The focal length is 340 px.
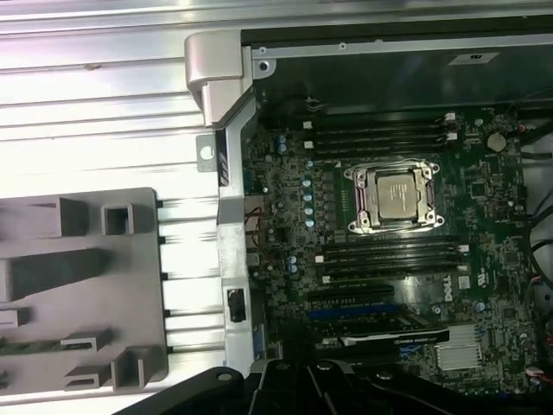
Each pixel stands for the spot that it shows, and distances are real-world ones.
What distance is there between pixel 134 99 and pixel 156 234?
0.498 ft

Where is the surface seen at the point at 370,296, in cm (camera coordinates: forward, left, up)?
(35.6, -9.9, -8.8)

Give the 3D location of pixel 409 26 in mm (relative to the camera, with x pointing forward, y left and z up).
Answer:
(214, -85, 118)

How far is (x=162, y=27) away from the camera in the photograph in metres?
0.38

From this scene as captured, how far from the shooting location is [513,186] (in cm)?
36.3

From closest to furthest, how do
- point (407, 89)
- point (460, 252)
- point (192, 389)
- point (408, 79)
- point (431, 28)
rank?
point (192, 389), point (431, 28), point (408, 79), point (407, 89), point (460, 252)

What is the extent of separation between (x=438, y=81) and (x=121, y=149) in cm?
32.3

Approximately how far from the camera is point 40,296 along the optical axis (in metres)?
0.36

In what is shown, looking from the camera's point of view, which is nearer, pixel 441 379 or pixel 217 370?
pixel 217 370

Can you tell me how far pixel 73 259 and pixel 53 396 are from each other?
17.1 cm

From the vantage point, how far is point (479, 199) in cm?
36.2

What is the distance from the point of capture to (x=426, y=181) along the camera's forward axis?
36.0 cm

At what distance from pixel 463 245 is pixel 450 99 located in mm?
149

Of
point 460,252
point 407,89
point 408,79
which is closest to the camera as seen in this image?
point 408,79

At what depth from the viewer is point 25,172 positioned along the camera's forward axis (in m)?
0.37

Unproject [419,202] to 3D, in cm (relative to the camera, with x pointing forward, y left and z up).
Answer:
(35.5, -15.0, 1.0)

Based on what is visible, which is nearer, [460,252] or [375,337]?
[375,337]

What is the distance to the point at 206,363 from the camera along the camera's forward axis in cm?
36.8

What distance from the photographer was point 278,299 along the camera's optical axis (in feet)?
1.16

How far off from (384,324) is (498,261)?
0.16m

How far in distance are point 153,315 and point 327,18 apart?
1.241ft

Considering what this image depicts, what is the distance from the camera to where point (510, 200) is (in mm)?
363

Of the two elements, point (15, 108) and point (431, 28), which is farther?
point (15, 108)
